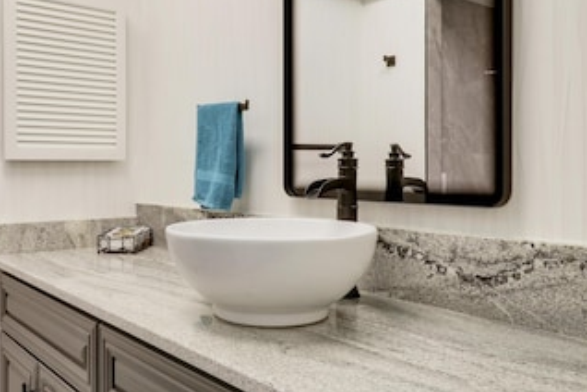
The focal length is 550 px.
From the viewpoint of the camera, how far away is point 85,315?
122 cm

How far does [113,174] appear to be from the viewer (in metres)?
2.06

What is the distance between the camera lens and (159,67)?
203 centimetres

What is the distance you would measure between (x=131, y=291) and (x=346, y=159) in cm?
59

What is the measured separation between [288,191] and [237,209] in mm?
242

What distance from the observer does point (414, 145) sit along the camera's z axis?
49.4 inches

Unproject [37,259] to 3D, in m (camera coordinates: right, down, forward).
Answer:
(-0.83, 0.21, 1.71)

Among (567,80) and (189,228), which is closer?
(567,80)

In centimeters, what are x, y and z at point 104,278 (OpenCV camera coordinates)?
(-51, 22, 142)

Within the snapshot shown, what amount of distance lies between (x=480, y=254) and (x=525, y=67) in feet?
1.19

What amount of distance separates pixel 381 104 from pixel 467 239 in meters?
0.37

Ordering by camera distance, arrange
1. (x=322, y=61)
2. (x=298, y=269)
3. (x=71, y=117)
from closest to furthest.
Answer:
1. (x=298, y=269)
2. (x=322, y=61)
3. (x=71, y=117)

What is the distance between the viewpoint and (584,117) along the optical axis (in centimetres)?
101

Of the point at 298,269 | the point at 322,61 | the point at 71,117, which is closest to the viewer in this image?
the point at 298,269

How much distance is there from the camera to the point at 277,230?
4.38 feet

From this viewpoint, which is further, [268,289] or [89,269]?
[89,269]

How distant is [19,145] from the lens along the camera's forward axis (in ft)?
5.79

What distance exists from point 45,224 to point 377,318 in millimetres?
1308

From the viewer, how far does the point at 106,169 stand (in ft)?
6.67

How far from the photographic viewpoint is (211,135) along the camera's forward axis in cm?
170

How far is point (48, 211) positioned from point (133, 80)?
608 millimetres

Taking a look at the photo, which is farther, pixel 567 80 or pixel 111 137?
pixel 111 137

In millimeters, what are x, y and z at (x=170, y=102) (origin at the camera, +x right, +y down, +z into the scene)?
(-462, -348, 1982)
